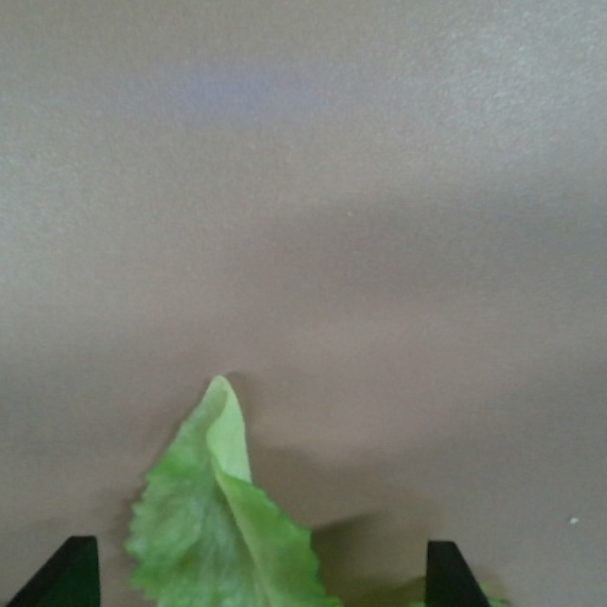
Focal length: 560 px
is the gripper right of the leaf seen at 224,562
yes

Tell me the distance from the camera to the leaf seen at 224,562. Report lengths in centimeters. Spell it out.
sixteen centimetres

